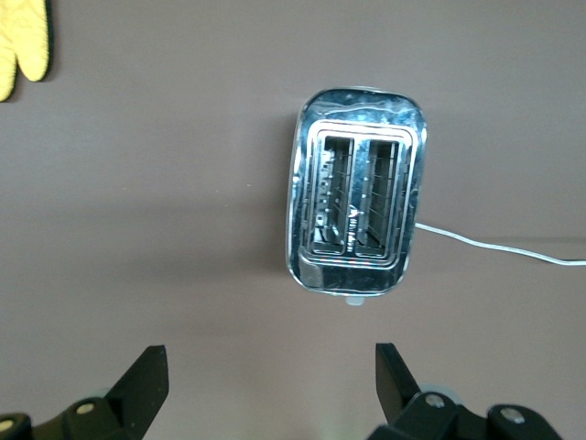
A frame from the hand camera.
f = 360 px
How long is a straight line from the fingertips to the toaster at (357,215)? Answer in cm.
27.9
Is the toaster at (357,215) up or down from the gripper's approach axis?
up
